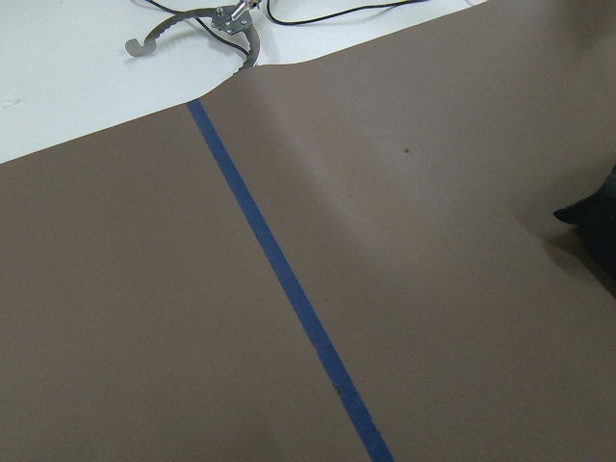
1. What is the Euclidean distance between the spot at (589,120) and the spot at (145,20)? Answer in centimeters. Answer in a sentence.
The 3D distance between the spot at (589,120) and the spot at (145,20) comes to 50.7 centimeters.
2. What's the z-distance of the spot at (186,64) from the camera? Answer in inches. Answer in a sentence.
Relative to the camera, the spot at (186,64) sits at a depth of 20.4 inches.
